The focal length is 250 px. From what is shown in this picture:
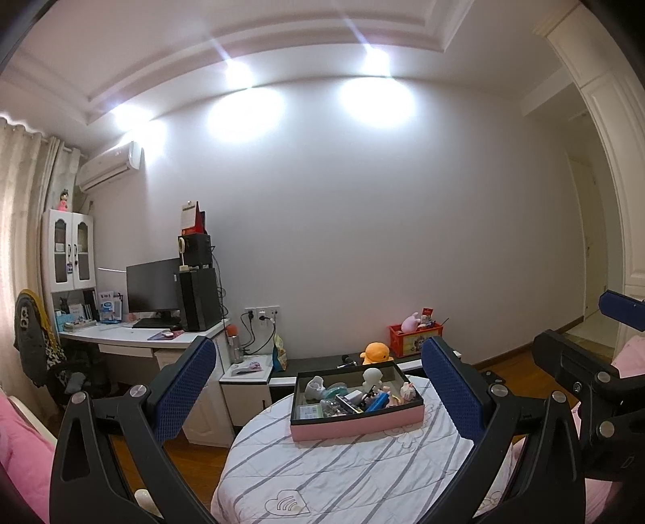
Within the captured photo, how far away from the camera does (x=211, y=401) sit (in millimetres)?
1103

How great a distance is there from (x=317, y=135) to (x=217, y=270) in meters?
1.192

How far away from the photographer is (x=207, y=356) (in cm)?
10.1

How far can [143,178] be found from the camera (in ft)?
5.334

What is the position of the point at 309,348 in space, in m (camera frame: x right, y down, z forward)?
(-0.046, 0.561, 1.620)

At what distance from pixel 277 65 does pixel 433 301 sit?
2.114m

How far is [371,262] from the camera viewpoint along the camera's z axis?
63.84 inches

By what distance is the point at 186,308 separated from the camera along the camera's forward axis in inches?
50.46

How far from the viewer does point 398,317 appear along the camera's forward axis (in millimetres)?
1624

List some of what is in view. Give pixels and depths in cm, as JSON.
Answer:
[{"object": "round table", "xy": [343, 476], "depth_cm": 29.9}, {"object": "pink tray", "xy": [357, 423], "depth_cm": 41.5}, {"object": "white figurine", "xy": [372, 378], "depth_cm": 57.0}]

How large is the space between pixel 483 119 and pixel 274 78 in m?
1.899

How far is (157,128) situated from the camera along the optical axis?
1628mm

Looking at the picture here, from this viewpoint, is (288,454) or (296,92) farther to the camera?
(296,92)

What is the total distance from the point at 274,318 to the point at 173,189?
1244 millimetres

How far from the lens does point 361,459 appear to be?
1.110 feet

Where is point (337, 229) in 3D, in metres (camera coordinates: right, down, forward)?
(0.140, -0.237, 1.620)

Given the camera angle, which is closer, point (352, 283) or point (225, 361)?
point (225, 361)
